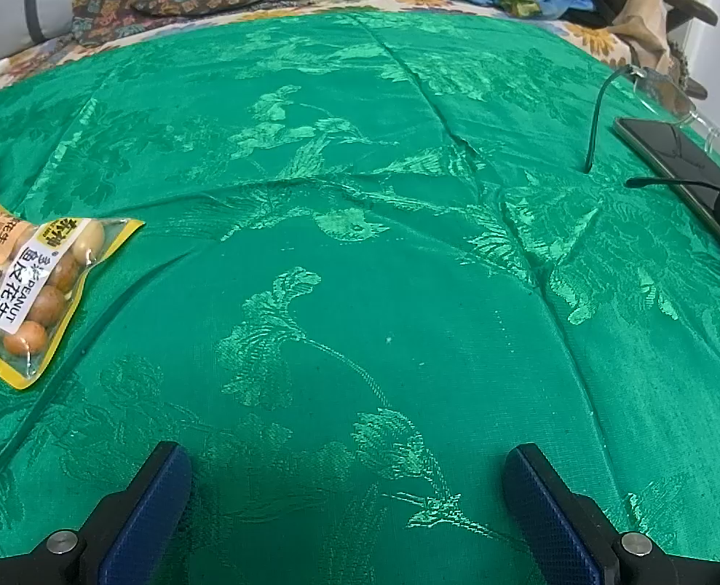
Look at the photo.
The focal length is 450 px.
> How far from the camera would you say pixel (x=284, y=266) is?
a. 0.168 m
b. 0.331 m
a
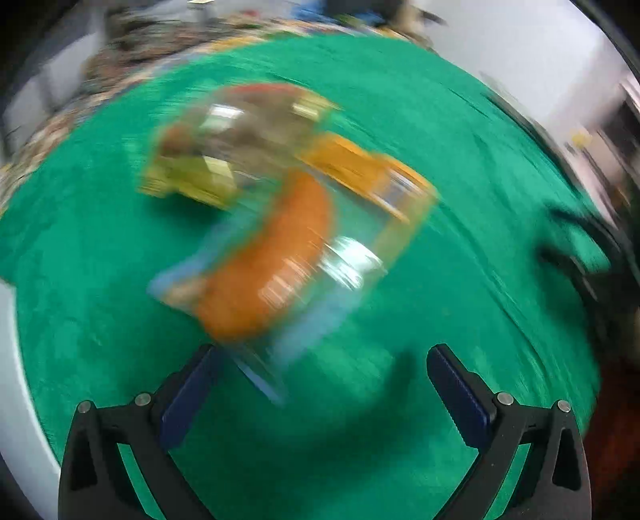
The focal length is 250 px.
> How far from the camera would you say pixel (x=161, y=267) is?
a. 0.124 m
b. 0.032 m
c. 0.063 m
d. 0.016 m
a
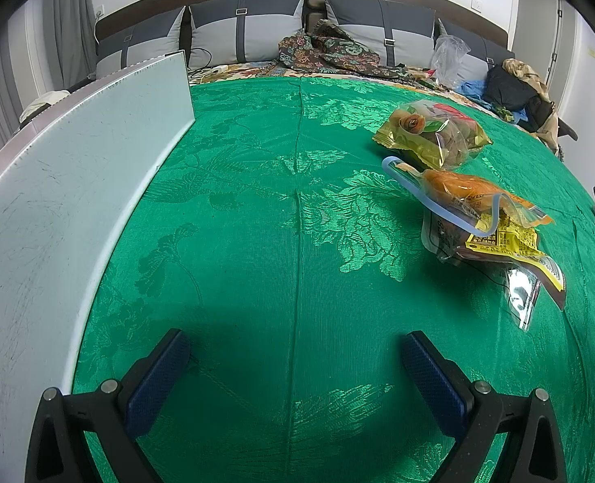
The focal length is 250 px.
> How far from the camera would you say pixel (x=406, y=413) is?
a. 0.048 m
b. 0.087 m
b
